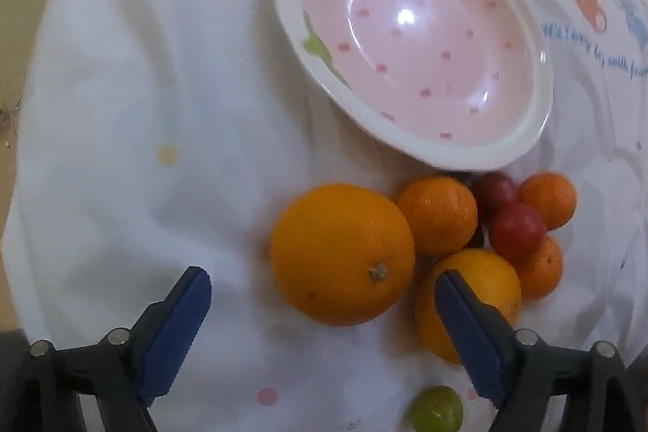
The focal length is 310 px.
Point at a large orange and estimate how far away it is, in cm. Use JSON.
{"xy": [341, 250], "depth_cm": 11.4}
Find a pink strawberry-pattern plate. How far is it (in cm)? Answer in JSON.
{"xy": [406, 24], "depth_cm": 18.2}
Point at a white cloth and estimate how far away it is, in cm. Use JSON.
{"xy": [162, 54], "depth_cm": 12.8}
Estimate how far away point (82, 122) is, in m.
0.12
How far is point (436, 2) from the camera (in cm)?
18.9
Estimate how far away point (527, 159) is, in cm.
18.6
